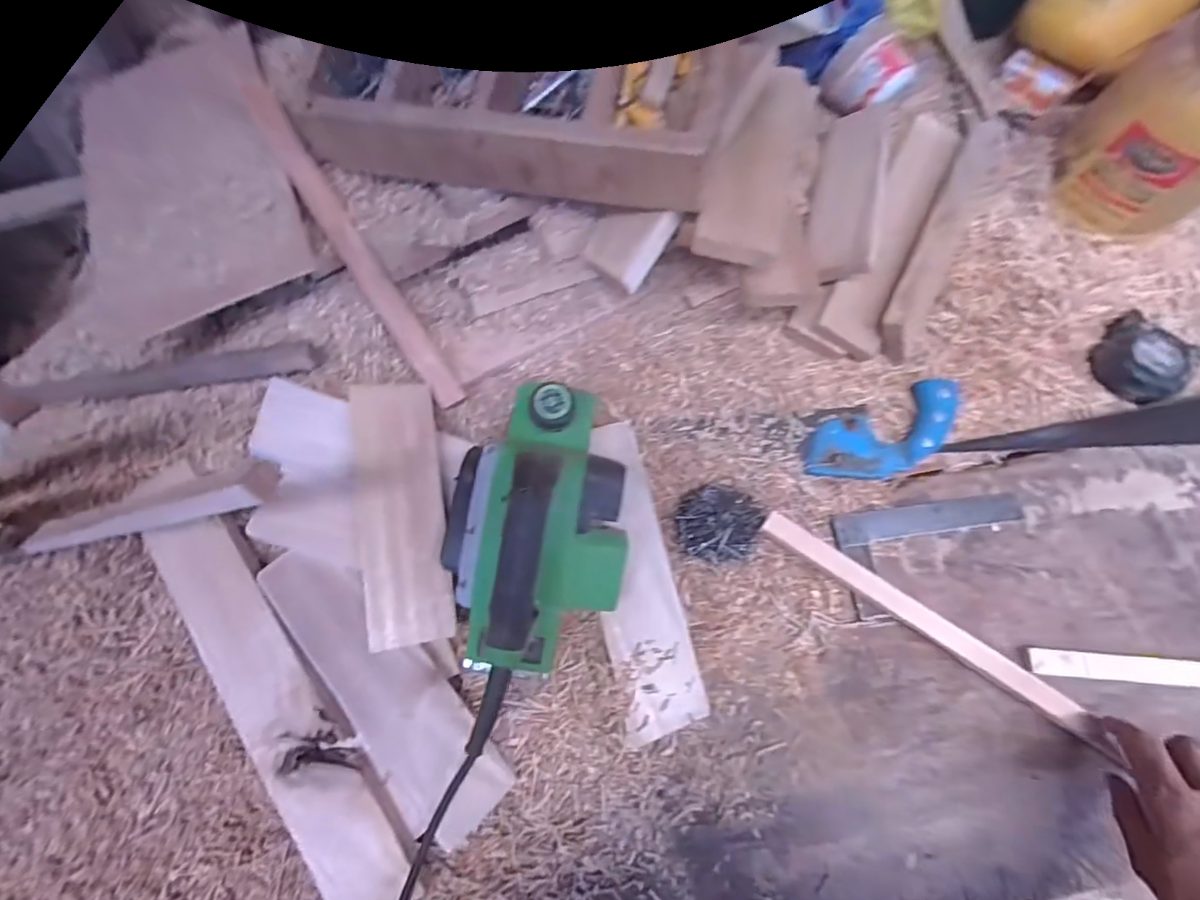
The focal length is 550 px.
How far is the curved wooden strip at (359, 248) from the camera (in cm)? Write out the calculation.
Endpoints: (242, 77), (456, 405)
True size ~ 38.1 cm
Size in the image = sqrt((456 - 242)**2 + (405 - 77)**2) = 392 px
Depth = focal length * true size / size in the image = 550 * 38.1 / 392 = 53.5 cm
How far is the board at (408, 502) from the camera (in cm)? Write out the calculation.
Endpoints: (386, 384), (413, 646)
True size ~ 23.5 cm
Size in the image = sqrt((413 - 386)**2 + (646 - 384)**2) = 263 px
Depth = focal length * true size / size in the image = 550 * 23.5 / 263 = 49.1 cm
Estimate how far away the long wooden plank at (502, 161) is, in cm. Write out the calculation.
Endpoints: (300, 133), (704, 174)
True size ~ 35.1 cm
Size in the image = sqrt((704 - 300)**2 + (174 - 133)**2) = 406 px
Depth = focal length * true size / size in the image = 550 * 35.1 / 406 = 47.5 cm
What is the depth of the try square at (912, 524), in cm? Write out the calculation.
Endpoints: (840, 551), (1021, 507)
True size ~ 17.9 cm
Size in the image = sqrt((1021 - 840)**2 + (551 - 507)**2) = 186 px
Depth = focal length * true size / size in the image = 550 * 17.9 / 186 = 52.9 cm
